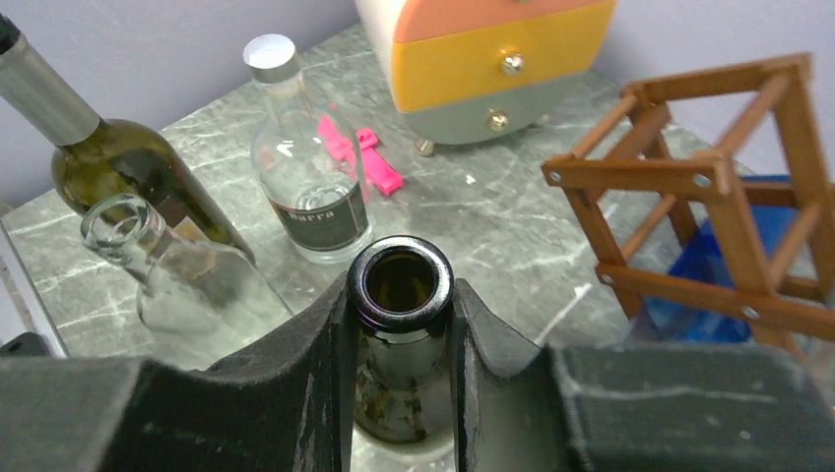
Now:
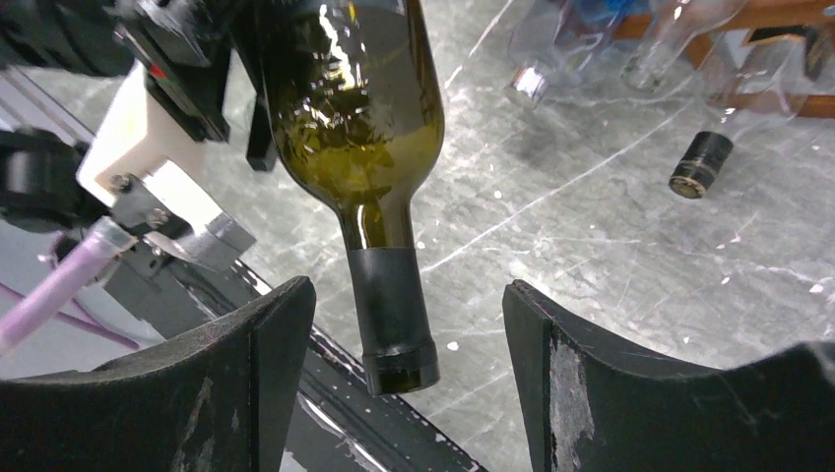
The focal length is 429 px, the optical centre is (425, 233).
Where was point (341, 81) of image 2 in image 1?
moved
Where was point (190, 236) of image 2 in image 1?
moved
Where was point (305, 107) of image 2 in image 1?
moved
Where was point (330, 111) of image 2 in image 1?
moved
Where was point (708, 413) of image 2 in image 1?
on the gripper
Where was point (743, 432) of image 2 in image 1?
on the gripper
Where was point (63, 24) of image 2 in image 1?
moved
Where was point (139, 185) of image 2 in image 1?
moved
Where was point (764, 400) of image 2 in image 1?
on the gripper
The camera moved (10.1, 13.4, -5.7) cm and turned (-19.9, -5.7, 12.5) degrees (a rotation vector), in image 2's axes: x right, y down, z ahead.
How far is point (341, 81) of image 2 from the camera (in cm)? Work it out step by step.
Match in image 1: it moved, so can't triangulate
Depth by eye ≈ 15.6 cm
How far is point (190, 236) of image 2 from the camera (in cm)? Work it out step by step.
Match in image 1: it moved, so can't triangulate
Depth by eye ≈ 16.4 cm
